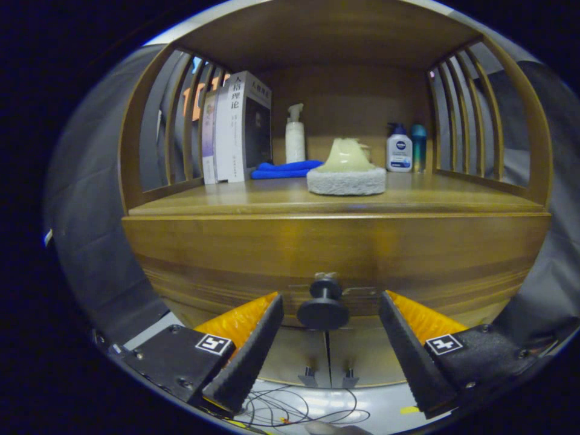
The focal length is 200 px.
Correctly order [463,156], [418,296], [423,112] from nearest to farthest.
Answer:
[418,296] < [463,156] < [423,112]

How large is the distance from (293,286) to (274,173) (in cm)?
25.5

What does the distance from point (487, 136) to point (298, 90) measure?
1.453 feet

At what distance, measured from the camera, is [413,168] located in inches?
14.89

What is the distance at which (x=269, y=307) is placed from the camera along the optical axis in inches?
4.82

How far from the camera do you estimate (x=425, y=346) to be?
5.5 centimetres

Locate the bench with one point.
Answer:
[455, 199]

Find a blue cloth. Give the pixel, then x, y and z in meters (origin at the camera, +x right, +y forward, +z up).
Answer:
(284, 170), at (-0.012, 0.346, 0.097)

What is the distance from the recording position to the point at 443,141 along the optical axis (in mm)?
314

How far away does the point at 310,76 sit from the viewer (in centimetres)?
36.9

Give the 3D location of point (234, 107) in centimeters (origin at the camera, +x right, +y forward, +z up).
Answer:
(-12.4, 31.3, 24.4)

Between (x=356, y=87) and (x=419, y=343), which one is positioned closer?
(x=419, y=343)

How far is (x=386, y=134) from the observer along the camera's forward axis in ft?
1.264

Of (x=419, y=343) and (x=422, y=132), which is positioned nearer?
(x=419, y=343)

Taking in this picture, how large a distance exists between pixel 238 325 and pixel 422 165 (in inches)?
19.25

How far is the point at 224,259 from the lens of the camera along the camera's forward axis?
15.3 cm

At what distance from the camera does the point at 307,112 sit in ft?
1.354

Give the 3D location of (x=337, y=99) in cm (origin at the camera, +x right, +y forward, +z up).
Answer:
(9.5, 38.0, 33.2)
